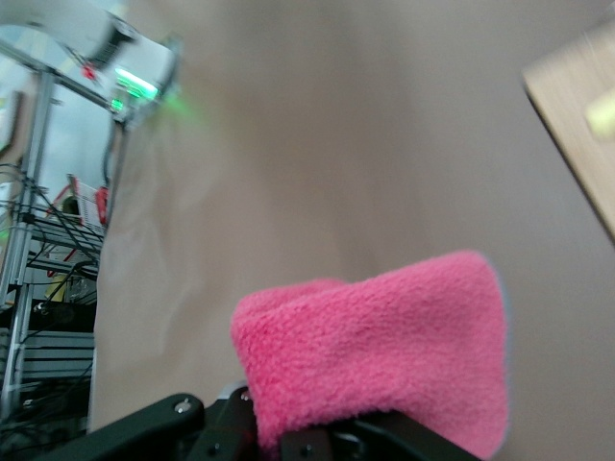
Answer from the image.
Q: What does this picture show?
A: A black gripper holds a fuzzy pink cloth over a plain brownish-grey surface, with a metal wire rack and a white device with a green light at the left and the corner of a light wooden object at the right.
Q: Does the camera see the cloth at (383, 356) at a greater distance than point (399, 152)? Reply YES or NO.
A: NO
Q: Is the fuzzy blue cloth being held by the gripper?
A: The fuzzy cloth at the gripper is pink, not blue.
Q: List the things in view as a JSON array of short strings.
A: ["pink cloth", "black gripper", "brownish-grey surface", "metal wire rack", "white device with a green light", "light wooden object", "pale yellow object", "black cables"]
